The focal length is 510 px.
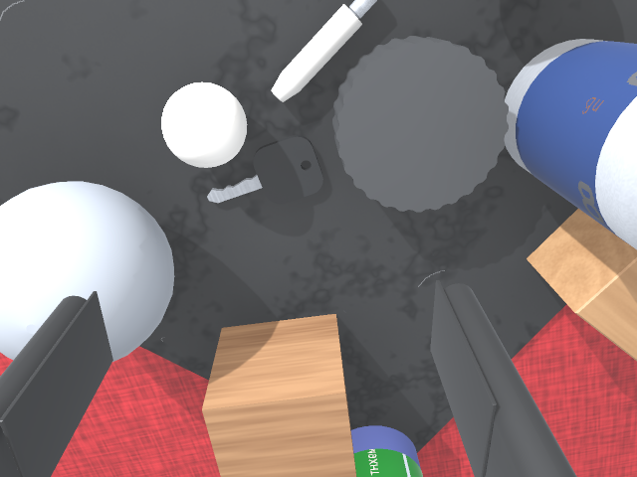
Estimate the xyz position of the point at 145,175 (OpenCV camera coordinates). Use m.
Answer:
(-0.068, -0.025, 0.203)

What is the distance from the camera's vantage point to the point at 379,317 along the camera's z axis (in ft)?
0.767

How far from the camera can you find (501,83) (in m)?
0.193

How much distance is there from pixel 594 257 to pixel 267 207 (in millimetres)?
127

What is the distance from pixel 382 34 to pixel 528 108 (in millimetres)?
57

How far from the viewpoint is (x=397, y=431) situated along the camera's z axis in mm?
261

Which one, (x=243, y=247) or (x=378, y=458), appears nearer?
(x=243, y=247)

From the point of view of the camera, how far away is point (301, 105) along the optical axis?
0.636ft

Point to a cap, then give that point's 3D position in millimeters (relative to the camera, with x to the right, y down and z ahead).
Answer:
(419, 122), at (34, -39, 174)

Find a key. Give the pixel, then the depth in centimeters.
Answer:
(279, 173), 20.1 centimeters

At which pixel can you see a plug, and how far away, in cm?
(320, 49), 17.7 cm

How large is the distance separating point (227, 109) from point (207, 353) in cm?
12.0

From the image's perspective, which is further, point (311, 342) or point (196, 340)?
point (196, 340)

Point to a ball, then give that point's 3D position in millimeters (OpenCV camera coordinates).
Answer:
[204,124], at (-37, -37, 167)

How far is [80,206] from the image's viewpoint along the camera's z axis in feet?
0.530

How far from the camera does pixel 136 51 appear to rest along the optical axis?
0.184 m

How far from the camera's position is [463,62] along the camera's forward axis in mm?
167

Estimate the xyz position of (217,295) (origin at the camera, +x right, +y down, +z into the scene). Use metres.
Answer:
(-0.044, 0.025, 0.226)

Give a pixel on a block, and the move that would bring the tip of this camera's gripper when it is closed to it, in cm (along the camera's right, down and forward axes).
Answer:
(593, 276), offset (11.0, -0.3, 8.0)

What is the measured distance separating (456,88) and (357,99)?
1.29 inches

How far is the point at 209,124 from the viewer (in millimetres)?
167

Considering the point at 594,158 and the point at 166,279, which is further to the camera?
the point at 166,279

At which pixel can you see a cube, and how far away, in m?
[280, 400], 0.185 m
